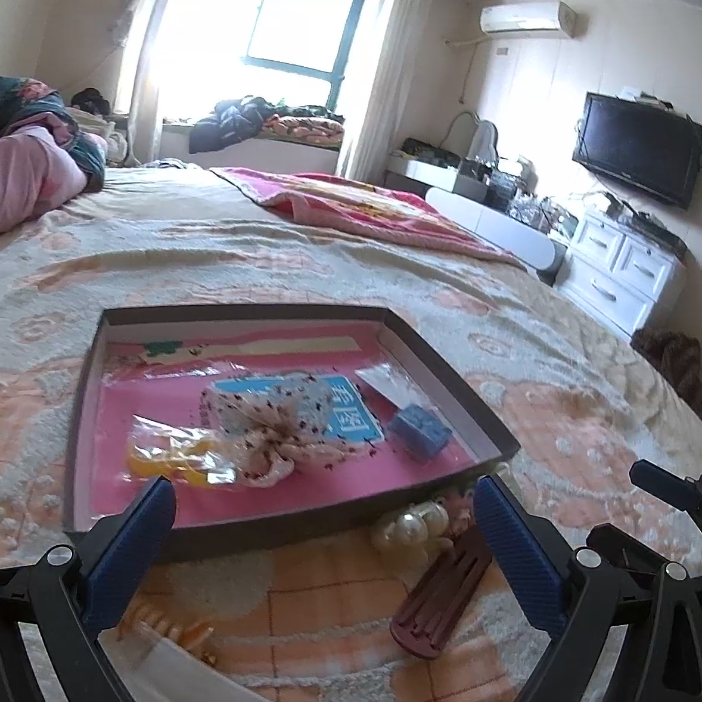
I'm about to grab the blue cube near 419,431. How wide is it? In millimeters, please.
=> Around 45 mm.
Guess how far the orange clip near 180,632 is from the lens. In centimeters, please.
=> Around 12.6 cm.
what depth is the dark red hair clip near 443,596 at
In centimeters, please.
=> Around 16.9 cm.
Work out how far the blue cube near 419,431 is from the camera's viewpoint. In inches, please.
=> Around 10.4 in.
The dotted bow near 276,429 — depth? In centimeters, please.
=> Around 24.0 cm.
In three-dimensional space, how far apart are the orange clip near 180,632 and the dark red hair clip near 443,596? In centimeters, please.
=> Around 13.6 cm.
